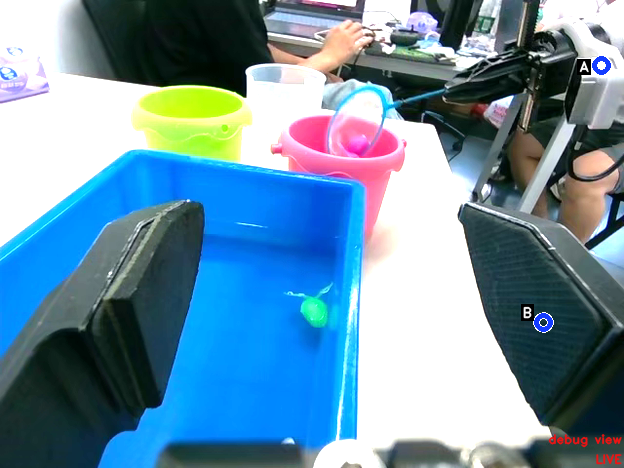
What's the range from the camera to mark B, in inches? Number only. 2.6
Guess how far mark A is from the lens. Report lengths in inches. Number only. 10.8
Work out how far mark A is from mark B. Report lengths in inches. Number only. 11.9
